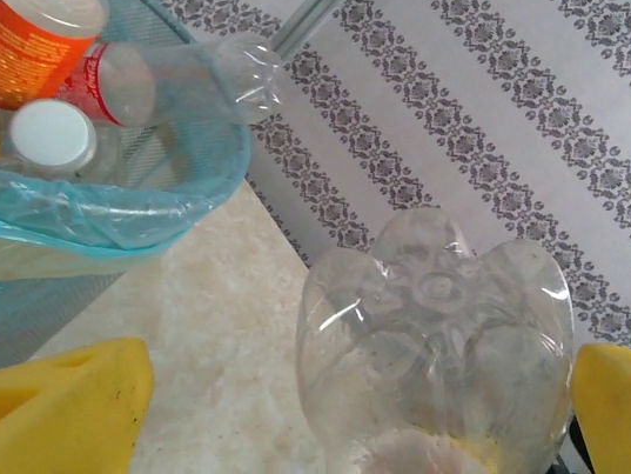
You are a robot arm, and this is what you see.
[INFO] planar TCP move to the orange label (mm): 185 to the left, 28 up
[INFO] remaining gripper advance to the orange label (mm): 193
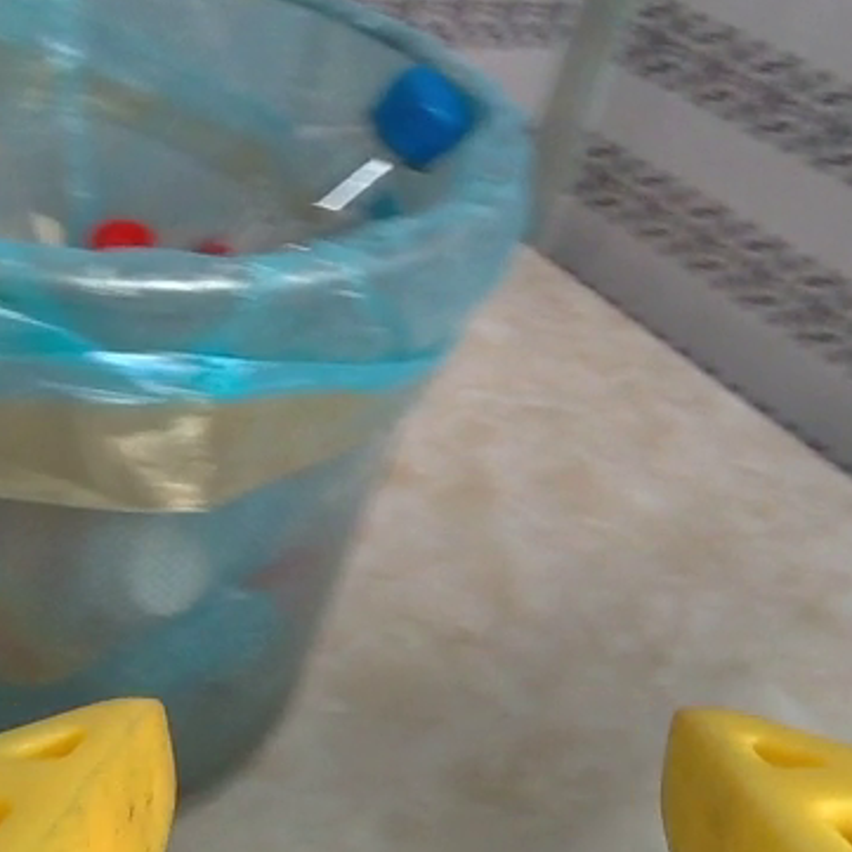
[INFO] planar TCP move to the blue cap @ (423, 114) (mm): 1 to the right, 25 up
[INFO] remaining gripper advance to the blue cap @ (423, 114) (mm): 255
